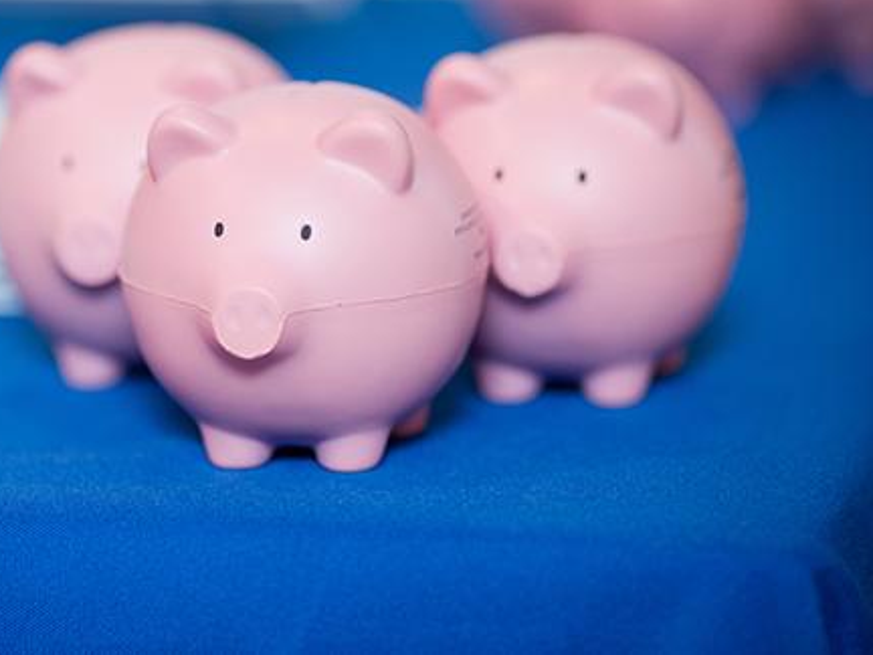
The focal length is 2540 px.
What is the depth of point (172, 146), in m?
0.526
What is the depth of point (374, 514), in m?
0.519
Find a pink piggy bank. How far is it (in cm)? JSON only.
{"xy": [302, 269], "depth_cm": 51.0}
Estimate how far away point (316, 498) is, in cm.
52.6
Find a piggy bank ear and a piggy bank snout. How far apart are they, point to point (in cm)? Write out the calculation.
Piggy bank ear: pixel (372, 148), depth ≈ 51.3 cm
Piggy bank snout: pixel (528, 261), depth ≈ 55.0 cm
Difference across the image ≈ 4.3 cm
Depth difference = 55.0 - 51.3 = 3.7 cm
Distance = √(difference across the image² + depth difference²) = √(4.3² + 3.7²) = 5.7 cm
